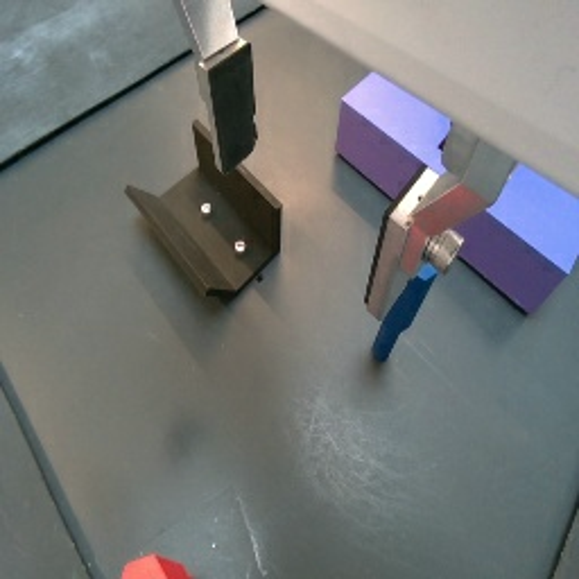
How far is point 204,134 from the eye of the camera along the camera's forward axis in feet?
1.11

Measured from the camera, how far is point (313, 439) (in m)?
0.27

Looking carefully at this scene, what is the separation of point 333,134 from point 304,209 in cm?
9.8

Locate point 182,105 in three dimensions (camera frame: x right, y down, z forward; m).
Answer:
(-0.125, -0.171, 0.434)

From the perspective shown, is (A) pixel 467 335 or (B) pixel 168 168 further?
(B) pixel 168 168

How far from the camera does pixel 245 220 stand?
0.35 m

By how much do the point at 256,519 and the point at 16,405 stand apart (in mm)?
200

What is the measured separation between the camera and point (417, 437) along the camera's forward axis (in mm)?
272

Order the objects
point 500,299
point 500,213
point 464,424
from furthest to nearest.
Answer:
point 500,299, point 500,213, point 464,424

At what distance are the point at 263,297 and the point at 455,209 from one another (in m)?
0.24

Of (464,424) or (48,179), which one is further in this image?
(48,179)

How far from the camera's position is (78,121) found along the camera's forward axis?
1.372ft

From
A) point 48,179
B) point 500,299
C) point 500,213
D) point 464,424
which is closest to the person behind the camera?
point 464,424

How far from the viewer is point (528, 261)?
29.3 centimetres

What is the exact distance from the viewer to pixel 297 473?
0.26 metres

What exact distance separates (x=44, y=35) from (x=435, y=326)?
476 millimetres

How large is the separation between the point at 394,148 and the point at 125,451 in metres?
0.31

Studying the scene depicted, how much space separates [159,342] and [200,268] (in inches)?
2.35

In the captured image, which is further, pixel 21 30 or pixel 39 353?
pixel 21 30

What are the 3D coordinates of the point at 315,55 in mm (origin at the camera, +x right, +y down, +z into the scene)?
(45, -243, 486)

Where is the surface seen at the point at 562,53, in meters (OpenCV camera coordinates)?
(0.041, -0.026, 0.051)

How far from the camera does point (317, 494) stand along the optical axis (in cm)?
25.4

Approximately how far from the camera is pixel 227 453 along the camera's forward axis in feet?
0.87
